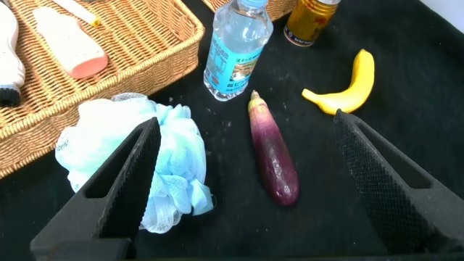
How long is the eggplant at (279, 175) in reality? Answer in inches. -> 6.5 in
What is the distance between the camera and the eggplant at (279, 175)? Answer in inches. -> 11.2 in
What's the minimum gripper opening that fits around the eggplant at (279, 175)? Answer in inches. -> 1.5 in
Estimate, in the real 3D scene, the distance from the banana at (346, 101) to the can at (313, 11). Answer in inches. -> 6.2 in
